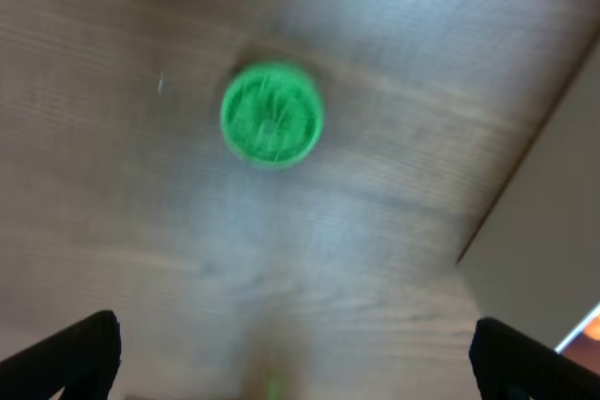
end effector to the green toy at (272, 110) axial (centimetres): 11
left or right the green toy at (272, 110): left
